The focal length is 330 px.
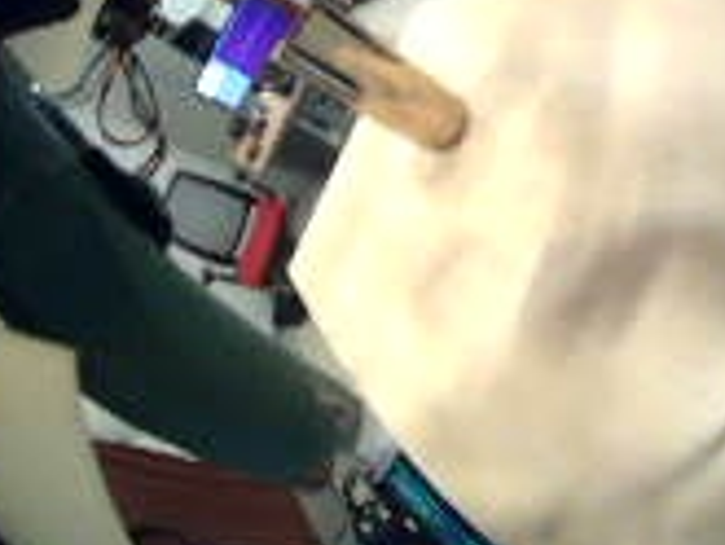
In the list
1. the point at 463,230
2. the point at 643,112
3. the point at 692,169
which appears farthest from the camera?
the point at 463,230

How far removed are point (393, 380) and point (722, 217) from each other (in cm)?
42.4

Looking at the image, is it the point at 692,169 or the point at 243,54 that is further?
the point at 243,54

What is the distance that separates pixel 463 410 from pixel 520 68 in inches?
17.73

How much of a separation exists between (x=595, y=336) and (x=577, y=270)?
6.6cm

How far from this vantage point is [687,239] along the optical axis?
20.2 centimetres

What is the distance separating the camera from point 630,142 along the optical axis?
0.24 metres

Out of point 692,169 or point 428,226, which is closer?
point 692,169

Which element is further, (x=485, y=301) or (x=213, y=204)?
(x=213, y=204)

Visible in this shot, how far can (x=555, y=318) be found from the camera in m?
0.30

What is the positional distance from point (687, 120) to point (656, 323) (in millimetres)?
189

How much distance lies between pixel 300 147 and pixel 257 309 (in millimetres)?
1193

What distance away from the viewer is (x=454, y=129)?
42.7cm

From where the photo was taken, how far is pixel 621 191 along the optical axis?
0.830 ft

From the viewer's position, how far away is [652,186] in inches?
8.93

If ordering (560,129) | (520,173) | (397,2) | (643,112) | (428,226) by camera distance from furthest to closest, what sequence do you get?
(397,2) > (428,226) > (520,173) > (560,129) > (643,112)

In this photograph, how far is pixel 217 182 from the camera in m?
1.89

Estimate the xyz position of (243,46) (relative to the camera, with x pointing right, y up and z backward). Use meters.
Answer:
(-0.750, 1.196, -1.556)

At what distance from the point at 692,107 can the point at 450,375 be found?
15.30 inches

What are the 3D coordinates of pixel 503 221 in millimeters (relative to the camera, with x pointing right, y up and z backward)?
(164, 51, -371)

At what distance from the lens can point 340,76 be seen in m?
0.34

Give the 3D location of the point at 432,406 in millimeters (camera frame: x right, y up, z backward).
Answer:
(78, -168, -417)

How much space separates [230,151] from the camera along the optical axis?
2432 millimetres
